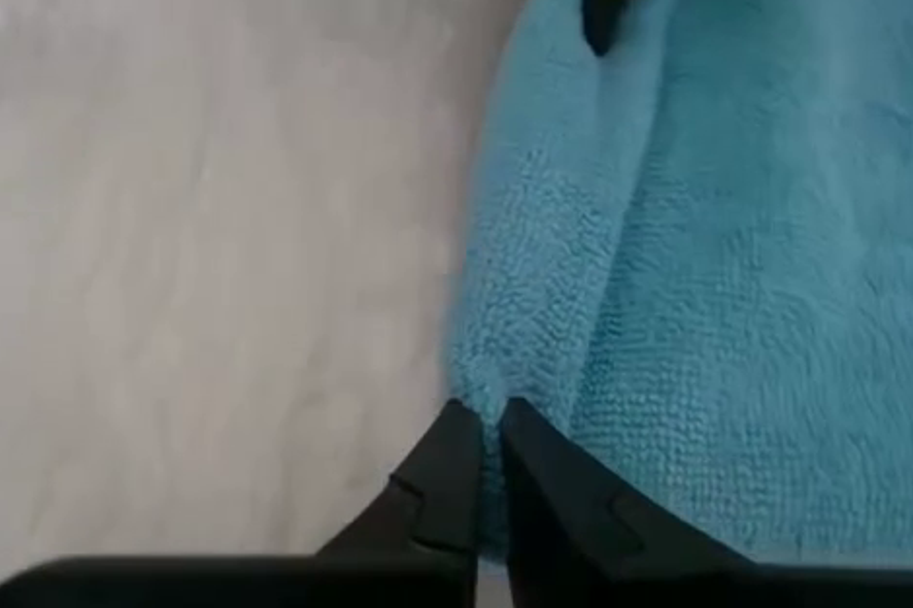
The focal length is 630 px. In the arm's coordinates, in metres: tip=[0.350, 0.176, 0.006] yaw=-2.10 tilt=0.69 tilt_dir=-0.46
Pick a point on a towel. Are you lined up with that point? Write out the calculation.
Towel: pixel (756, 284)
Where the gripper would land if lowered straight down: (491, 431)
Error right in the picture ≈ 0.055 m
Error up in the picture ≈ 0.030 m
Picture right, in the arm's axes = (cos(yaw), sin(yaw)) = (cos(-2.10), sin(-2.10)) = (-0.505, -0.863)
Picture up, in the arm's axes = (-sin(yaw), cos(yaw)) = (0.863, -0.505)
Move = error right · picture right + error up · picture up = 0.055 · (-0.505, -0.863) + 0.030 · (0.863, -0.505) = (-0.002, -0.063) m
Goal = tip + move = (0.350, 0.176) + (-0.002, -0.063) = (0.348, 0.113) m
Distance to move = √((-0.002)² + (-0.063)²) = 0.063 m
Lined up (within 0.02 m)? 0.063 ≥ 0.02, so no
